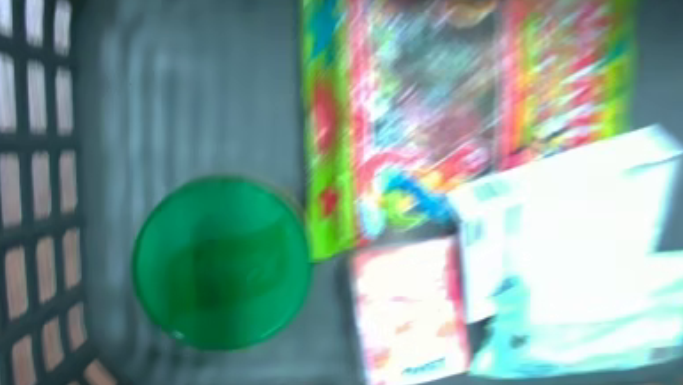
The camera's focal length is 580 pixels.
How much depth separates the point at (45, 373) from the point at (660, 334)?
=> 6.1cm
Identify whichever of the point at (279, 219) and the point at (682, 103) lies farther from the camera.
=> the point at (682, 103)
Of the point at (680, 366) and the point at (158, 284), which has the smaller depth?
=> the point at (158, 284)
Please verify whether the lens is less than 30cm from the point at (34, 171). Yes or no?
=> yes
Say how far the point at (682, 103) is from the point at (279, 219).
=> 24.6cm
